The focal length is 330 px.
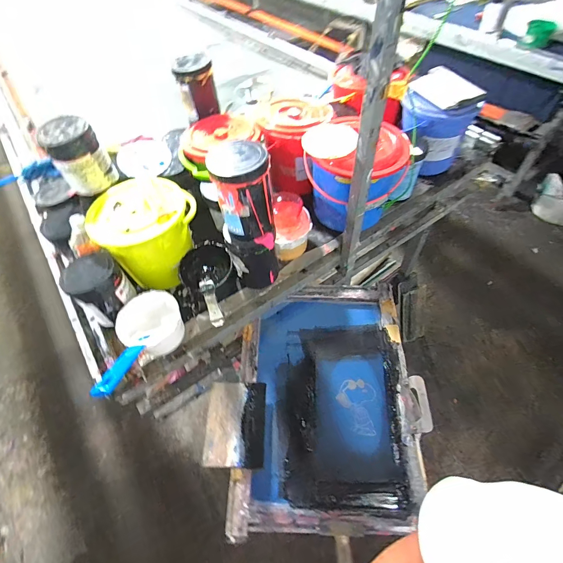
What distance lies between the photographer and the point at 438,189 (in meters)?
1.043

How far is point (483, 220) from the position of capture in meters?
2.066

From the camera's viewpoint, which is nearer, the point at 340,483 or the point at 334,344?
the point at 340,483

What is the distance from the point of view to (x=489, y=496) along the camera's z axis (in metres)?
0.309

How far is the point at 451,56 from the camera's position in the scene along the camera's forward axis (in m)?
1.779

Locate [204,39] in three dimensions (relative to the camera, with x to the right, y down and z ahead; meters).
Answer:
(-0.456, -1.428, 1.919)

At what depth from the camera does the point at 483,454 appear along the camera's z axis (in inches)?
49.99

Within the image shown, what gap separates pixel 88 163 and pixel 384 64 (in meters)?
0.624

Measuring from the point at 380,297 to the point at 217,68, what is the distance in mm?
1714

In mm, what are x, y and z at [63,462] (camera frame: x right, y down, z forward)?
(-932, 772, 1392)

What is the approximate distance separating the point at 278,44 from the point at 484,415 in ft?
6.493

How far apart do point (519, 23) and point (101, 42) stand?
2535mm

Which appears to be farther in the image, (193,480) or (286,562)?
(193,480)

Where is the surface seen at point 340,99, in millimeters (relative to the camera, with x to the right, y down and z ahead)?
(179, -547, 982)

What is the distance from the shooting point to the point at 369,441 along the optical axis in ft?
2.402

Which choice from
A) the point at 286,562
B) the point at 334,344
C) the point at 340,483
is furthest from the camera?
the point at 286,562

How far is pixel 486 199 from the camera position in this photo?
201.7cm

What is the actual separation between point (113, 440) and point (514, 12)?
10.015ft

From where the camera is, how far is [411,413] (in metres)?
0.739

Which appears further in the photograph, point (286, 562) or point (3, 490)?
point (3, 490)

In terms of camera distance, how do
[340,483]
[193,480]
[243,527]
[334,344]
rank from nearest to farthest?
[243,527], [340,483], [334,344], [193,480]

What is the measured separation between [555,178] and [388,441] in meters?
1.979

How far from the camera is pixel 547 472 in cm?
122.2
